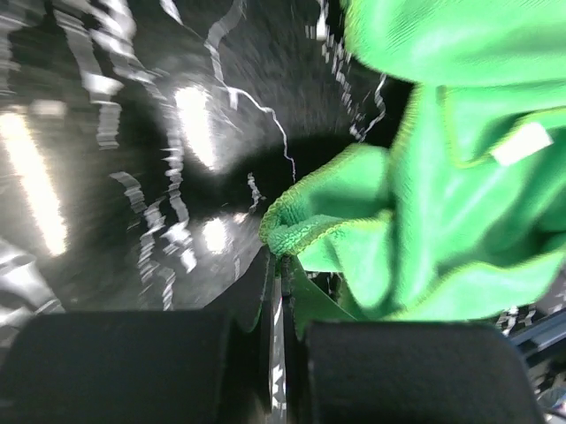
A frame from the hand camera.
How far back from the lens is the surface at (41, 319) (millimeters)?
Around 34 millimeters.
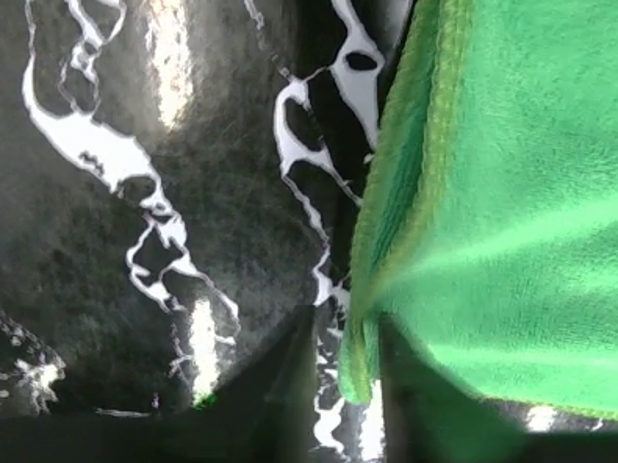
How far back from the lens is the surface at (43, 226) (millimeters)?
Around 159 millimeters.
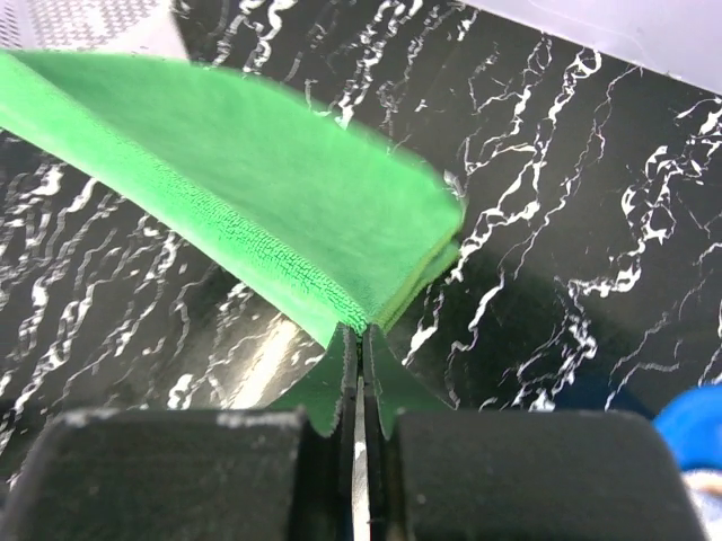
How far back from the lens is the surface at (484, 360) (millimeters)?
Around 407 millimeters.
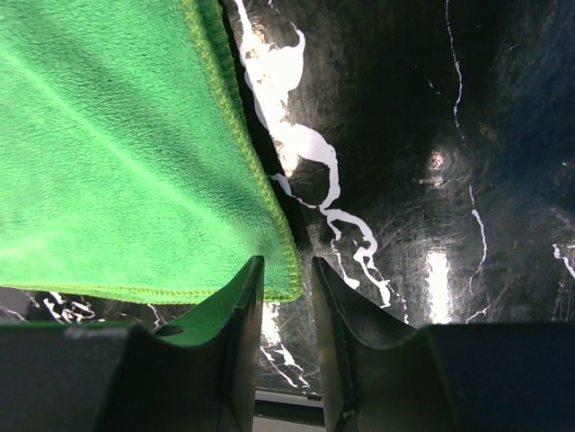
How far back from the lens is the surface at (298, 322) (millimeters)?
Around 191 millimeters.
